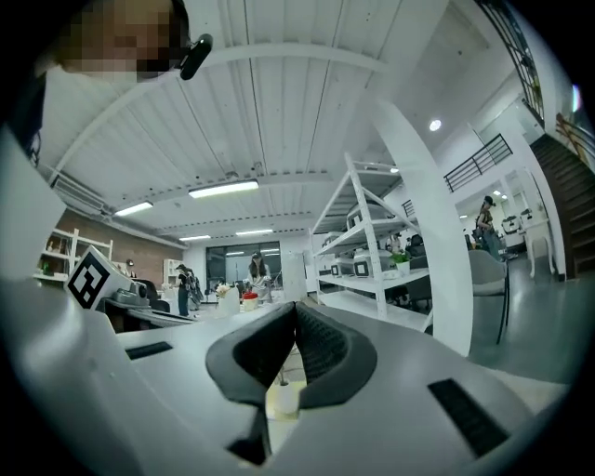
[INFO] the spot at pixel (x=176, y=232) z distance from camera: 3.9m.
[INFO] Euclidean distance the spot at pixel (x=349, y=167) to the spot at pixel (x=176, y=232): 5.5m.
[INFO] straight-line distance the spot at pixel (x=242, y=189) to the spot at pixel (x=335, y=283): 1.9m.
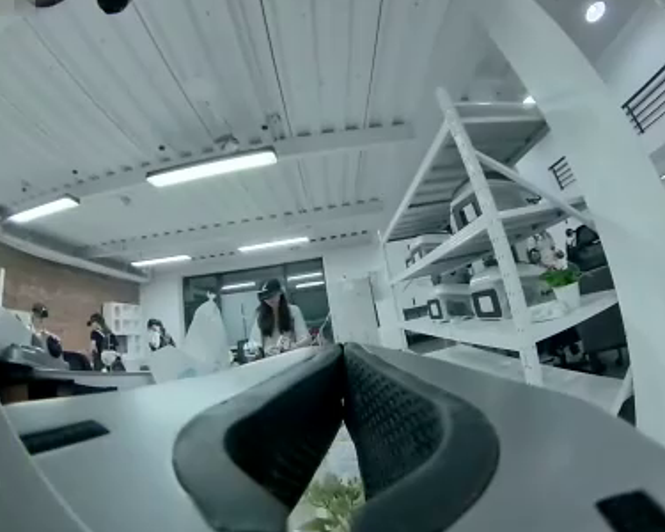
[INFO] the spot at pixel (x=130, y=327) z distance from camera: 4.7m.
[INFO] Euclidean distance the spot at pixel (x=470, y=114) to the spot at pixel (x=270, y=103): 1.7m.
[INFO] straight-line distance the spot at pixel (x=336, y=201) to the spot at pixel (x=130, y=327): 4.7m.
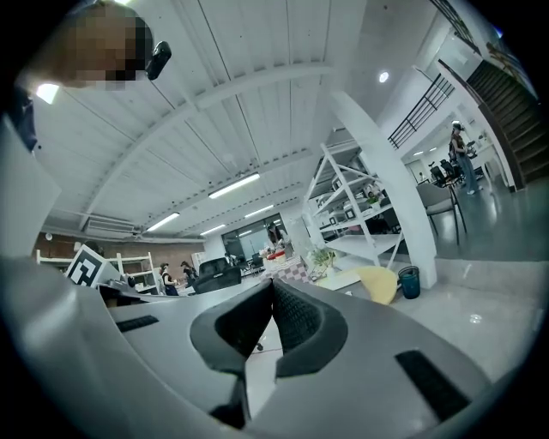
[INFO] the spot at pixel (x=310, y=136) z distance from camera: 2.5m.
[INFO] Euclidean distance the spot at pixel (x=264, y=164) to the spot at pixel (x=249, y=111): 1.4m.
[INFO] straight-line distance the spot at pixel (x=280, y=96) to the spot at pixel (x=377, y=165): 1.6m.
